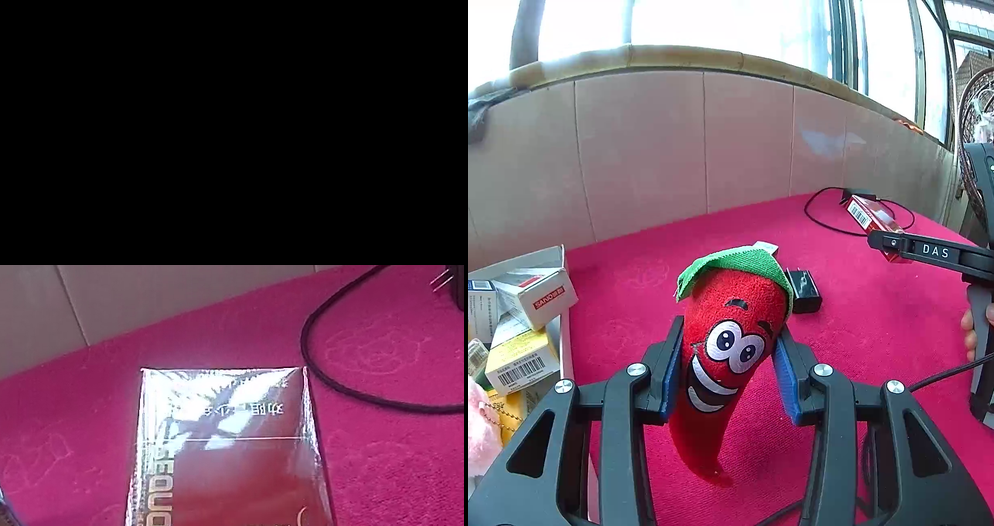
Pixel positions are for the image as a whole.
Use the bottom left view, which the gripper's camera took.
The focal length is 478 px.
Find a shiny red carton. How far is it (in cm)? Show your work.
Pixel: (233, 513)
Edges: (125, 512), (332, 510)
Apparent span = sqrt((332 - 125)**2 + (512 - 510)**2) = 207 px
Actual span ~ 4.9 cm
Distance = focal length * actual span / apparent span = 478 * 4.9 / 207 = 11.3 cm
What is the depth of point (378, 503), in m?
0.185
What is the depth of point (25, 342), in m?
0.358
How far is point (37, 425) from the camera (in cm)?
29.5
